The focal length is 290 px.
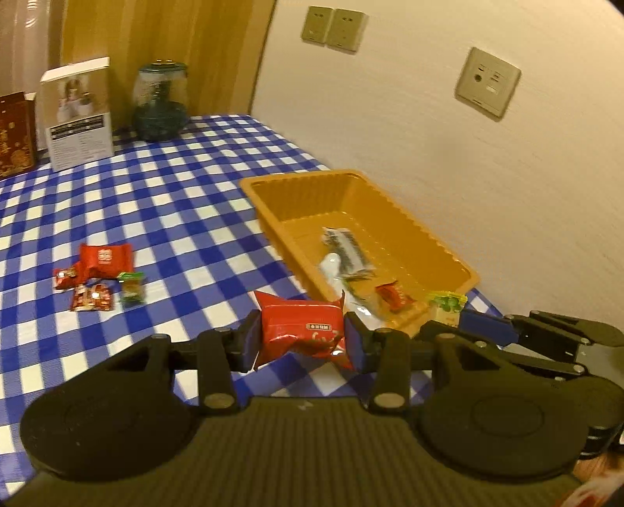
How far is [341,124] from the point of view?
0.538 m

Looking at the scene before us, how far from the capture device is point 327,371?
26.0 centimetres

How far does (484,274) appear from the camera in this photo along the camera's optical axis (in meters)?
0.397

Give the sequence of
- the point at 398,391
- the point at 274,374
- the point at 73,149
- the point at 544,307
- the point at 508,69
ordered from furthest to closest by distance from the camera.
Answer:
the point at 73,149 → the point at 544,307 → the point at 508,69 → the point at 274,374 → the point at 398,391

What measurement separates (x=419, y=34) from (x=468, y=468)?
52.2cm

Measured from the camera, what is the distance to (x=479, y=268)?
40.2 cm

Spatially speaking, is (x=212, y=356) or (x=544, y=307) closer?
(x=212, y=356)

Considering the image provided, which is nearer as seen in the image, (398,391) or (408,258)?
(398,391)

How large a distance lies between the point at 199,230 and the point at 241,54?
1.707 ft

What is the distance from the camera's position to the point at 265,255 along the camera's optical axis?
0.361m

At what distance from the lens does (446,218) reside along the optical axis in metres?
0.429

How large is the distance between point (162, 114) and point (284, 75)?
302 mm

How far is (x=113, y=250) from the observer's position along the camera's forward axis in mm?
274

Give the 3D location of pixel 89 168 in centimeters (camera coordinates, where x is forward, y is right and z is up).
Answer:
(40.8, -38.7, 13.9)

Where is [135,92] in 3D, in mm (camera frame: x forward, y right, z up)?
(445, -330, 302)

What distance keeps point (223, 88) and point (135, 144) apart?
28.0 centimetres

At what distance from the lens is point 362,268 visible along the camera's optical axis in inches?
13.80

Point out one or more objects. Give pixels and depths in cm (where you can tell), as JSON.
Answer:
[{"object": "red snack packet", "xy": [302, 326], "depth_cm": 13.9}, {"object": "orange tray", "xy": [273, 195], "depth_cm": 38.9}, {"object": "white box", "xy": [78, 113], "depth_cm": 35.1}, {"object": "dark glass jar", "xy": [160, 103]}, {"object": "red box", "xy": [16, 133]}]
